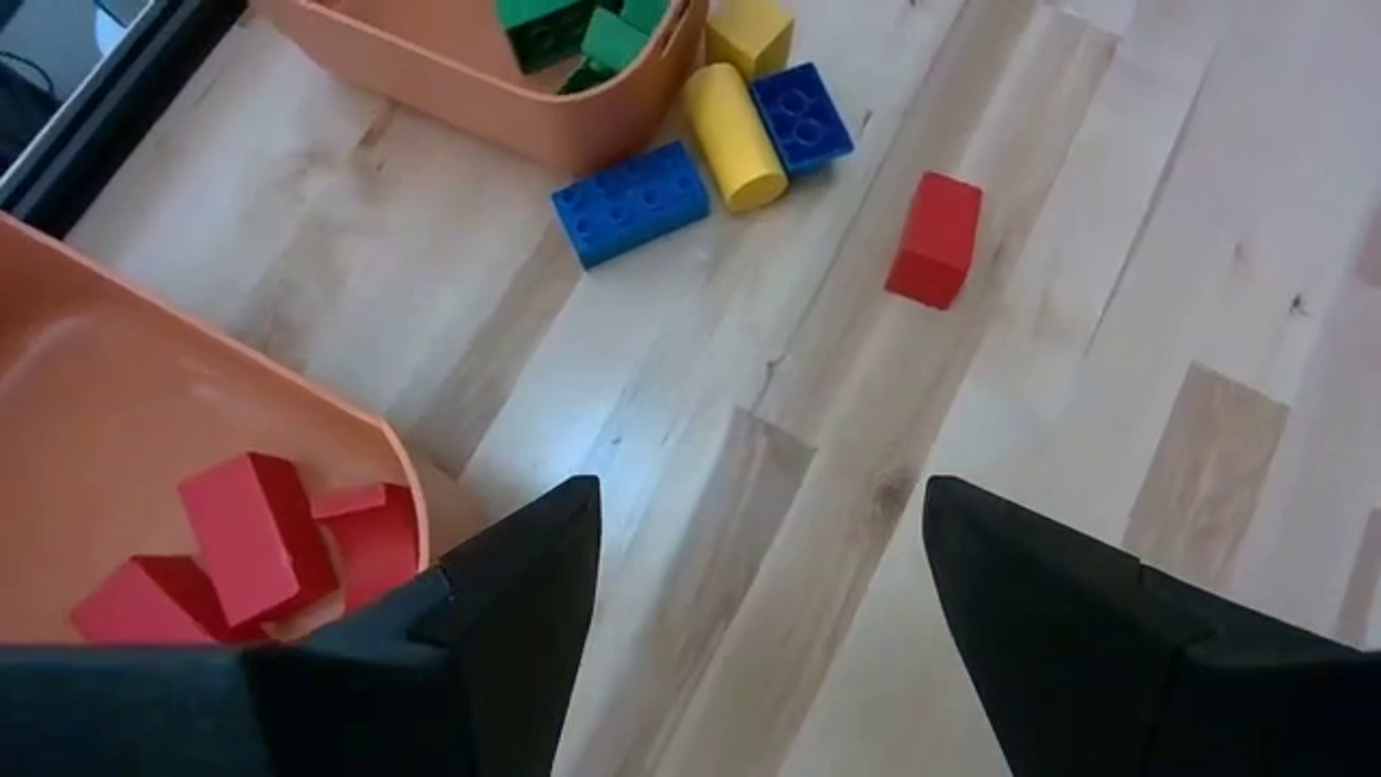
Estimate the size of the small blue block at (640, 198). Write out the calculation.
Real size: about 6.3 cm
Edges: (568, 232), (697, 173)
Apparent size = sqrt((697 - 568)^2 + (232 - 173)^2) = 142 px
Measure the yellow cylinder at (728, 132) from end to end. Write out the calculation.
Real size: about 6.6 cm
Edges: (701, 70), (762, 206)
Apparent size = sqrt((762 - 701)^2 + (206 - 70)^2) = 149 px
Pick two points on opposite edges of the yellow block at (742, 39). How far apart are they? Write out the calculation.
Real size: about 3.9 cm
Edges: (706, 39), (790, 39)
Apparent size = 790 - 706 = 84 px
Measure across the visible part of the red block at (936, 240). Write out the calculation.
Real size: about 3.0 cm
Edges: (905, 230), (971, 251)
Apparent size = sqrt((971 - 905)^2 + (251 - 230)^2) = 69 px
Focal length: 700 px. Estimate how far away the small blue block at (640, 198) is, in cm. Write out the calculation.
Distance = focal length * real size / apparent size = 700 * 6.3 / 142 = 31.1 cm
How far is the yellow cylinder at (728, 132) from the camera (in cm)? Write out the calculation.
Distance = focal length * real size / apparent size = 700 * 6.6 / 149 = 31.0 cm
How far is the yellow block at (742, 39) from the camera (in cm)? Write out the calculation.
Distance = focal length * real size / apparent size = 700 * 3.9 / 84 = 32.5 cm
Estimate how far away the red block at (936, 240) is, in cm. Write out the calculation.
Distance = focal length * real size / apparent size = 700 * 3.0 / 69 = 30.4 cm
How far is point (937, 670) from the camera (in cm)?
28.2
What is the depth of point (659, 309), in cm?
31.8
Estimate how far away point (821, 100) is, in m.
0.318
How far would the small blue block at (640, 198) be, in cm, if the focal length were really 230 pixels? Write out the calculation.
Distance = focal length * real size / apparent size = 230 * 6.3 / 142 = 10.2 cm
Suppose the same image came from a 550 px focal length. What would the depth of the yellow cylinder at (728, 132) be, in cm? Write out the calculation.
Distance = focal length * real size / apparent size = 550 * 6.6 / 149 = 24.4 cm
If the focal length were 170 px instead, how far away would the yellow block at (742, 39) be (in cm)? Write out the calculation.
Distance = focal length * real size / apparent size = 170 * 3.9 / 84 = 7.9 cm
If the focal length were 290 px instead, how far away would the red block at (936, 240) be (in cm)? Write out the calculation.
Distance = focal length * real size / apparent size = 290 * 3.0 / 69 = 12.6 cm
